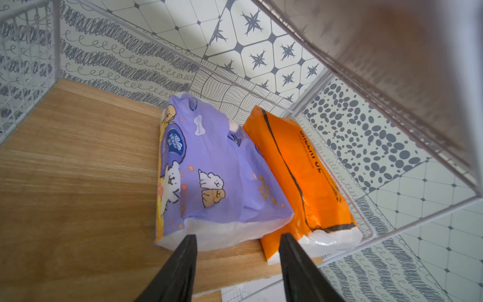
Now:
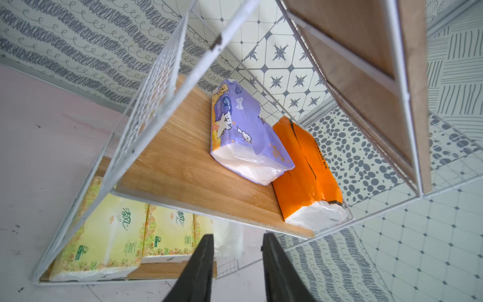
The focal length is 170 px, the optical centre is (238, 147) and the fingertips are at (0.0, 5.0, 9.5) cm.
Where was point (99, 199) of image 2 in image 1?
out of view
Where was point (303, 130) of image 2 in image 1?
[280, 119]
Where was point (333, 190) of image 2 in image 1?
[333, 207]
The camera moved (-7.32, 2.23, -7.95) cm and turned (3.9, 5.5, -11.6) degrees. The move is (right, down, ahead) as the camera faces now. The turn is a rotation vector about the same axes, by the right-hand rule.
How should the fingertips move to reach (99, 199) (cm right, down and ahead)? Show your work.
Match in image 1: out of view, so can't triangulate
Depth ≈ 11.2 cm
Right of the camera = (x − centre x) × depth / focal length = (99 − 238) × 11.2 / 170 = -9.2 cm
Down from the camera = (y − centre y) × depth / focal length = (199 − 147) × 11.2 / 170 = 3.4 cm
Offset = (right, down, depth) − fingertips = (-9.2, 3.4, 11.2) − (0.0, 5.0, 9.5) = (-9.2, -1.6, 1.7) cm
Is that point where the fingertips would close? no
